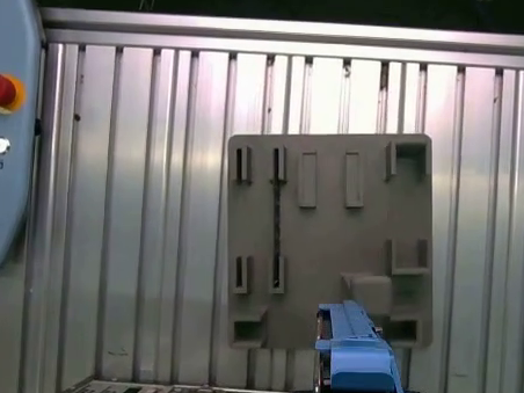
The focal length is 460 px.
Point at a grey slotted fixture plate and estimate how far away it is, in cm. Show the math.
Pixel: (330, 211)
Edges: (229, 242), (431, 240)
Size in pixels = √((431 - 229)² + (242 - 240)²) = 202 px
True size ≈ 20.3 cm
Depth = focal length × true size / size in pixels = 460 × 20.3 / 202 = 46.2 cm
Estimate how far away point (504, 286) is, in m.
0.474
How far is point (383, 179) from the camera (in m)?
0.466
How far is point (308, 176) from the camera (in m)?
0.460
